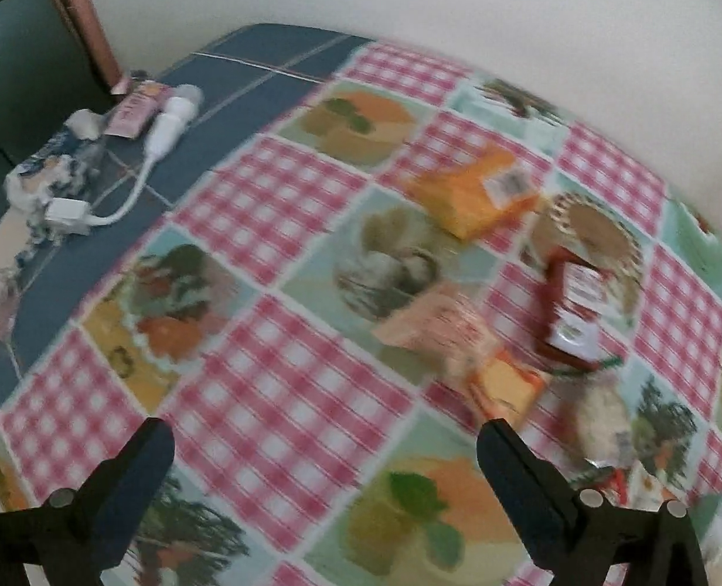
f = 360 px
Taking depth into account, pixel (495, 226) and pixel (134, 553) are 338 millimeters apart.
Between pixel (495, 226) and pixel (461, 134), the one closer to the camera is pixel (495, 226).
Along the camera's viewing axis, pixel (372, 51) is 356 millimeters out.
